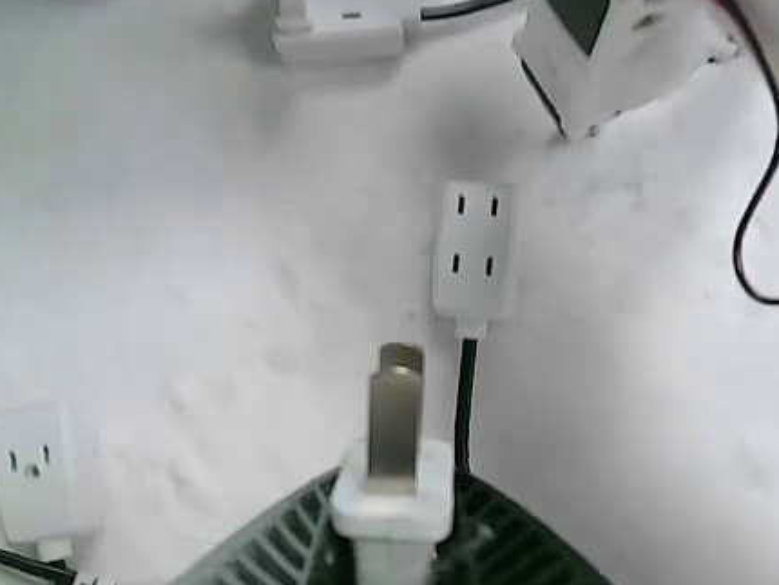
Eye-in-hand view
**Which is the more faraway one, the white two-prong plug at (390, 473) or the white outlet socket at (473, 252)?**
I'd go with the white outlet socket.

